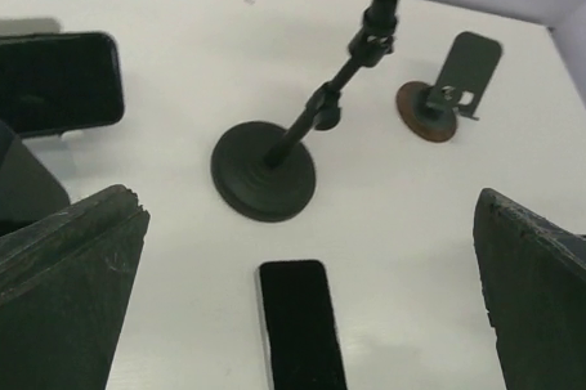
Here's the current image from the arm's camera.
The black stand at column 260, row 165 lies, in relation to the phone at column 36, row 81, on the right side of it in the image.
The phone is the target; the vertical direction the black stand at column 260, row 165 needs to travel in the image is up.
